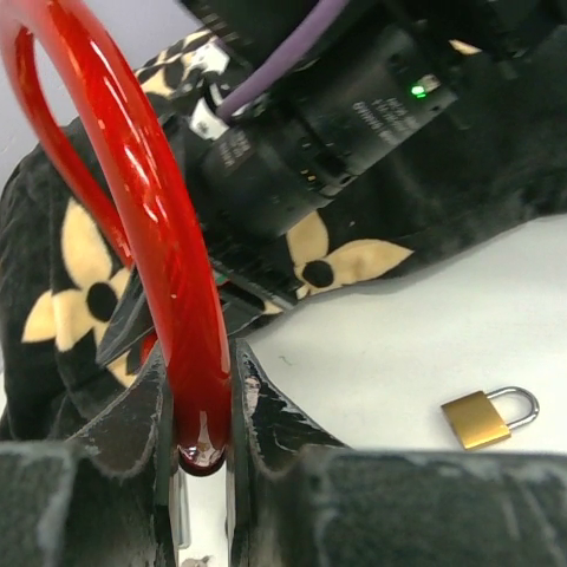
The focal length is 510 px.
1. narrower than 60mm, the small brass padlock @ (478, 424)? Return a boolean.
True
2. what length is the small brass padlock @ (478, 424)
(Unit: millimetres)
60
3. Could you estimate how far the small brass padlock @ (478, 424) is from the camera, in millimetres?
348
